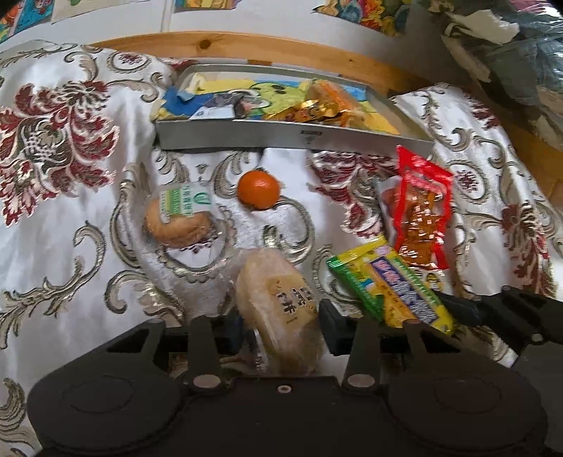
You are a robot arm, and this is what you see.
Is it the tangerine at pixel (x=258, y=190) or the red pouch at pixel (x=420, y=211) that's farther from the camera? The red pouch.
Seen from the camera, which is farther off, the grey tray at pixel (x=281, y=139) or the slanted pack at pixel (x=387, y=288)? The grey tray.
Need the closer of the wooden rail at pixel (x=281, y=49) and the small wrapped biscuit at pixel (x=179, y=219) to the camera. The small wrapped biscuit.
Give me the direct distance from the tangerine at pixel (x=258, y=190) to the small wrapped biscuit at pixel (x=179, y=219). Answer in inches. Roughly 2.7 inches.
